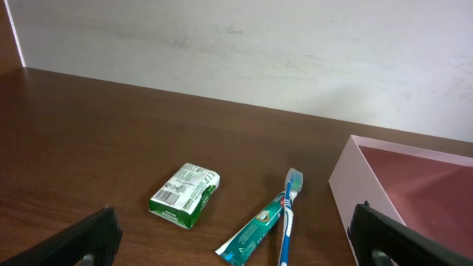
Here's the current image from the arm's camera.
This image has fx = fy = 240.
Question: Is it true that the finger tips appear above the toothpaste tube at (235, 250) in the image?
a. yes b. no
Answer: a

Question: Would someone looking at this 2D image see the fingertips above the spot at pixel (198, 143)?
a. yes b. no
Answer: b

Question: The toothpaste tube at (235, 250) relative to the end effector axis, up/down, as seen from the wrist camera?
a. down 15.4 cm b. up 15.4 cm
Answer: a

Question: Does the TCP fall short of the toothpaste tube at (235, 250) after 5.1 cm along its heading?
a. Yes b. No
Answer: a

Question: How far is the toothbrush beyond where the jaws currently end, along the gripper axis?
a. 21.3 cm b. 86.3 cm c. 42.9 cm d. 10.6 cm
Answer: a

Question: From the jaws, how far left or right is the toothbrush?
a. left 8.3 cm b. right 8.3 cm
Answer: b

